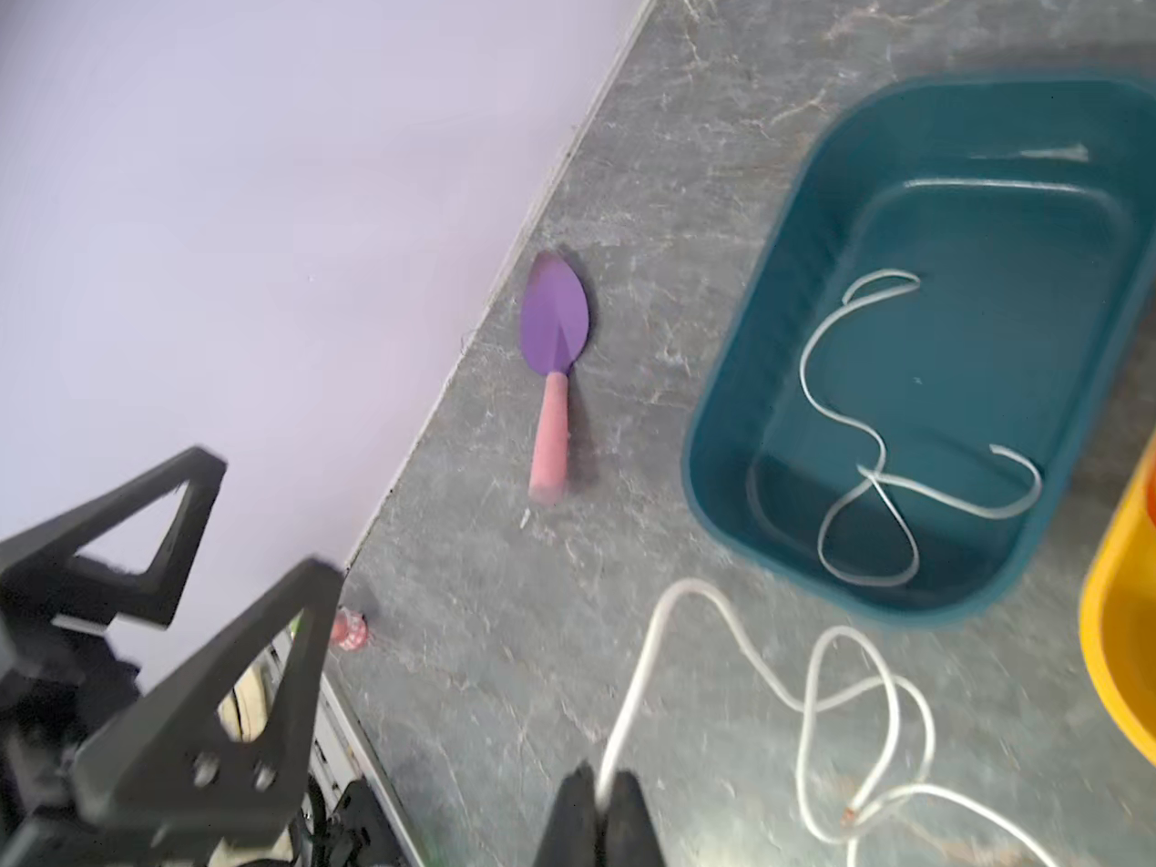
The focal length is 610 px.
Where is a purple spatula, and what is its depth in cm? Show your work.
Location: (557, 317)
Edges: (541, 503), (560, 256)
Span in pixels = √((560 - 541)² + (503 - 256)²) = 248 px
Physical span ≈ 20.3 cm
Depth = focal length · physical span / span in pixels = 610 · 20.3 / 248 = 49.9 cm
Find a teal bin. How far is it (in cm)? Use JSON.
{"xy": [1013, 188], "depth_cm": 32.6}
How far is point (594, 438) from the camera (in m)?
0.46
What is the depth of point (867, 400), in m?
0.35
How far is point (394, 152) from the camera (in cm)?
51.7
